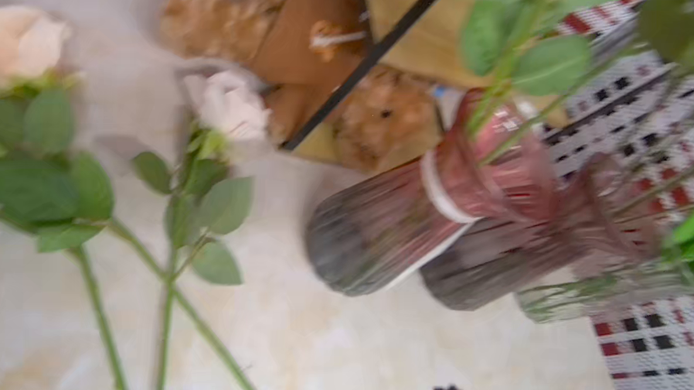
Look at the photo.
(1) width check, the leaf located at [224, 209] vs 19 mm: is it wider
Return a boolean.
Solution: True
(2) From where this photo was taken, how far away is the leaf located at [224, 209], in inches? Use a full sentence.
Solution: In this image, the depth of the leaf located at [224, 209] is roughly 14.2 in.
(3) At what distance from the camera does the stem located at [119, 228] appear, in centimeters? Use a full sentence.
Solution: In camera coordinates, the stem located at [119, 228] has a depth of 32.7 cm.
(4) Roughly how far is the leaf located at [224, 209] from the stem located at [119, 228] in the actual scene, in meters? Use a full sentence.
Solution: From the leaf located at [224, 209] to the stem located at [119, 228] it is 0.088 m.
